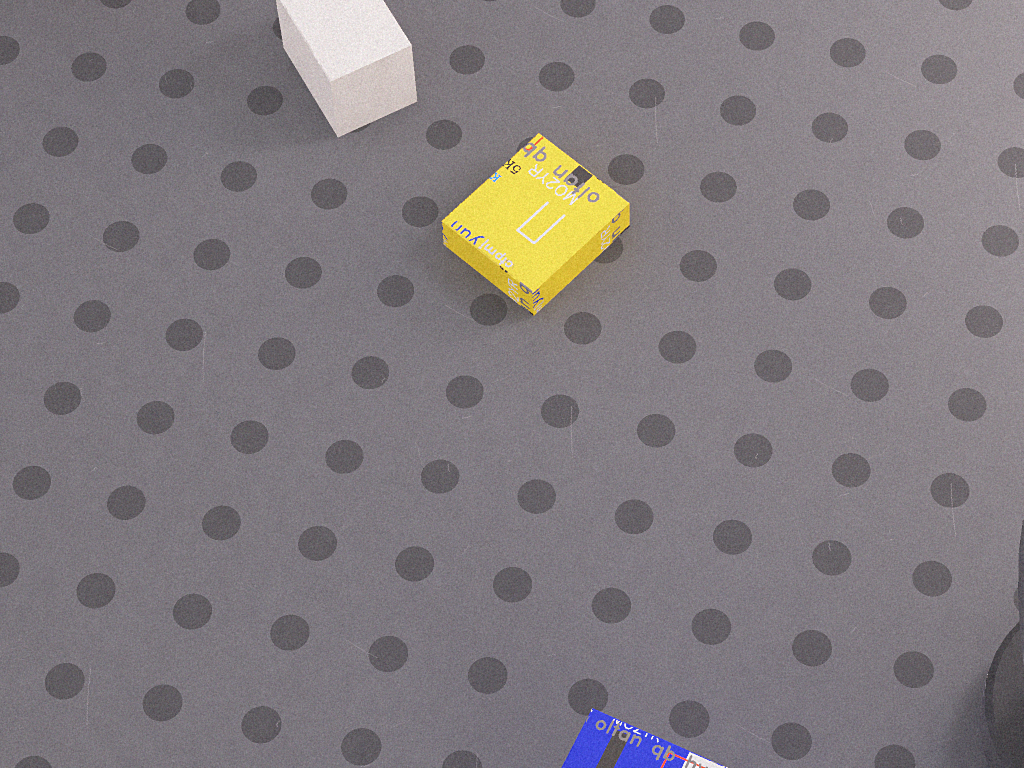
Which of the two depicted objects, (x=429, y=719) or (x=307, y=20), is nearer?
(x=429, y=719)

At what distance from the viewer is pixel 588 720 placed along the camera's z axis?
1.484m

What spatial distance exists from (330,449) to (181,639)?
14.3 centimetres

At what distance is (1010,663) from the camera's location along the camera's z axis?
1659 millimetres

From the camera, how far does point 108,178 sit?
1871mm

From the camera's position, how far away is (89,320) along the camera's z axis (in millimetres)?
1823

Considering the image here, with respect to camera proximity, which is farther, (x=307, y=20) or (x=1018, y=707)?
(x=307, y=20)

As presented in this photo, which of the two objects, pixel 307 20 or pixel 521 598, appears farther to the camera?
pixel 307 20

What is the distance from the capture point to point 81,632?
1.724m

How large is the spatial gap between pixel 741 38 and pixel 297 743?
0.534 m

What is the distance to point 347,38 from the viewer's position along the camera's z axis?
72.52 inches

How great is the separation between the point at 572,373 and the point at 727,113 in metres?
0.205

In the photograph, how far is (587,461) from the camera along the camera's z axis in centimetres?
176.7

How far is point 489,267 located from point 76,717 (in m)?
0.358

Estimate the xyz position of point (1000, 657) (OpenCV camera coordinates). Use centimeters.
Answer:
(26.4, 14.8, 166.2)

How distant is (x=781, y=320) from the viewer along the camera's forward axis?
1808 mm

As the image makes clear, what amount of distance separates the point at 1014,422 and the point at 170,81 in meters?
0.558

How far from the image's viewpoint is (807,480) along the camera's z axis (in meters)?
1.756

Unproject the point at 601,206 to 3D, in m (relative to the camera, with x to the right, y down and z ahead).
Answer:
(0.053, -0.105, 1.818)

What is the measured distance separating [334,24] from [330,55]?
23mm

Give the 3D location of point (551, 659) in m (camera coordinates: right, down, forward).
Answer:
(0.022, 0.153, 1.707)
